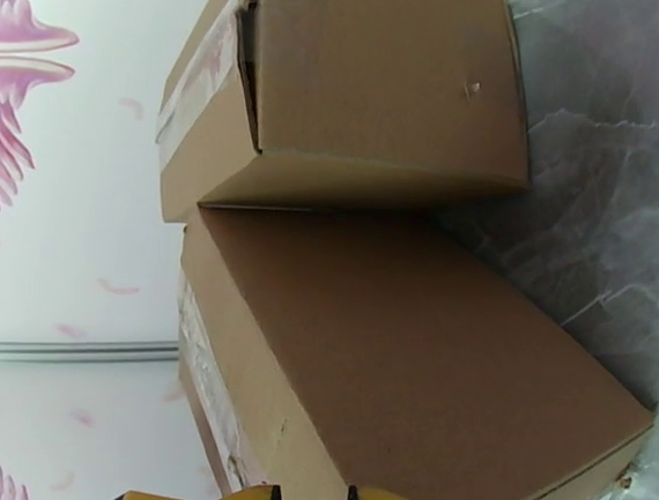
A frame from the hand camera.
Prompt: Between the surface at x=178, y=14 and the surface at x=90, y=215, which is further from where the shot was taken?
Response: surface at x=90, y=215

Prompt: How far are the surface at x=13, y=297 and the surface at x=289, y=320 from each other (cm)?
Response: 71

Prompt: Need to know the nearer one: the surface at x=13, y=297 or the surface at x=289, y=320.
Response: surface at x=289, y=320

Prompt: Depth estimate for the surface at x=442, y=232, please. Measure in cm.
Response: 33

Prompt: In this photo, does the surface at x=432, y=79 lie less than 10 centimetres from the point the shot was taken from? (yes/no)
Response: no

